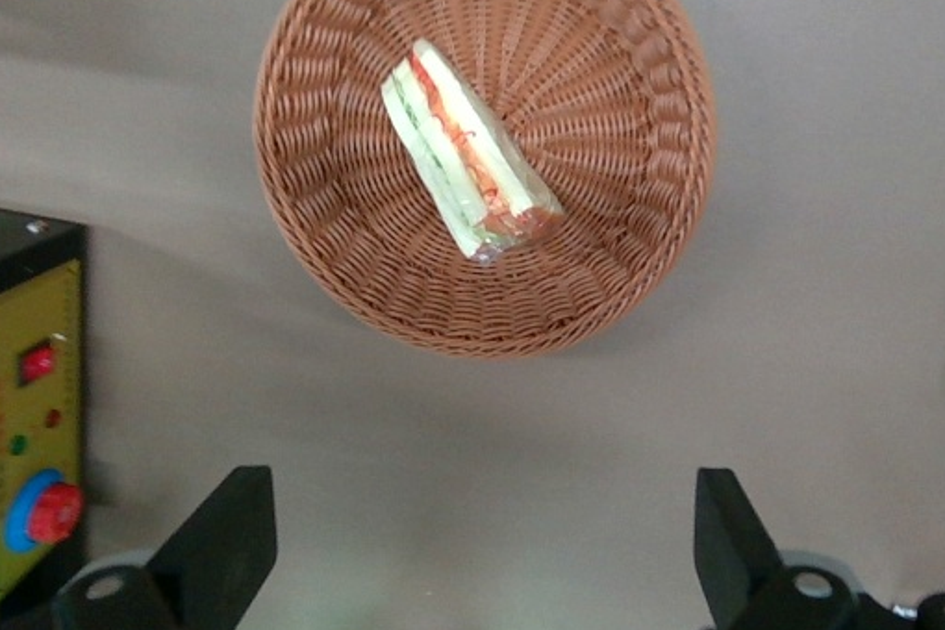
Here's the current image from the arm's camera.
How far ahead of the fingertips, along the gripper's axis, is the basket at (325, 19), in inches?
Around 12.7 in
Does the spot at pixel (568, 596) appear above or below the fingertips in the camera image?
Below
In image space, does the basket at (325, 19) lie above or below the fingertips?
Above
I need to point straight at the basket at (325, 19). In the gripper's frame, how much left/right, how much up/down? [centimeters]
12.5 cm left, then 14.7 cm up
